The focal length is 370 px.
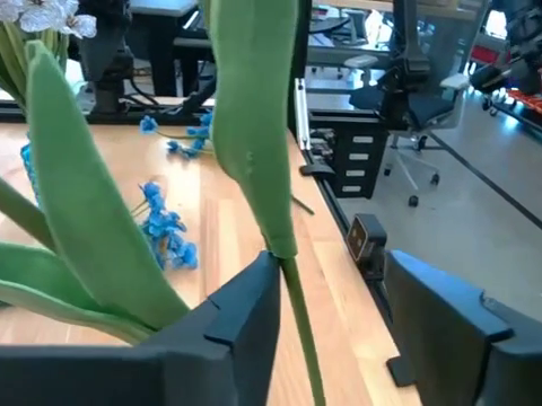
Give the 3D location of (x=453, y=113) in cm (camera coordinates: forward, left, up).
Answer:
(243.0, -125.8, 61.8)

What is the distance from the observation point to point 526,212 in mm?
2510

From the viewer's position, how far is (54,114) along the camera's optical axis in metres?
0.068

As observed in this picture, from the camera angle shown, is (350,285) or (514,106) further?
(514,106)

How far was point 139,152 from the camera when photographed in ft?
2.187

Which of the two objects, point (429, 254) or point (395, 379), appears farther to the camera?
point (429, 254)

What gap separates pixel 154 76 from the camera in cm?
129.9

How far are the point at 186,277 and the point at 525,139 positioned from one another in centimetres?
450.2

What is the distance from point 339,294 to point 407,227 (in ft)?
6.546

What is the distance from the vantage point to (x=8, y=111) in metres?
0.732

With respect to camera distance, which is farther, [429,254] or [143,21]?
[429,254]

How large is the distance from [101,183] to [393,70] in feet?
2.879

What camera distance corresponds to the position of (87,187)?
75 millimetres

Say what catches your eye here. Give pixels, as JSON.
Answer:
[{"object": "tulip stem", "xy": [299, 316]}]

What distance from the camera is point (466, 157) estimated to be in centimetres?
324.6

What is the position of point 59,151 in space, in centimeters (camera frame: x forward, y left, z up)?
(7.0, 3.9, 1.0)

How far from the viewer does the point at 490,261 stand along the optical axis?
2.026 meters

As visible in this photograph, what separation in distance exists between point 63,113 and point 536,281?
2.420 meters
